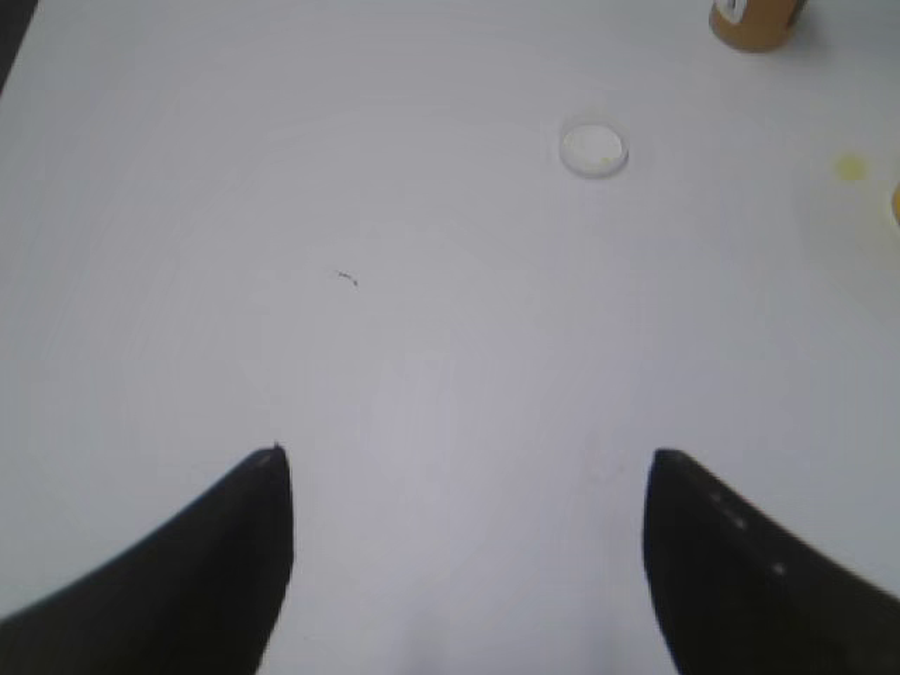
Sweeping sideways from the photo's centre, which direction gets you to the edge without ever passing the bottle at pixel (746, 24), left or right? left
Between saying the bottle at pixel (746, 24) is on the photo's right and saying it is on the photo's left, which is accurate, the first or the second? the first
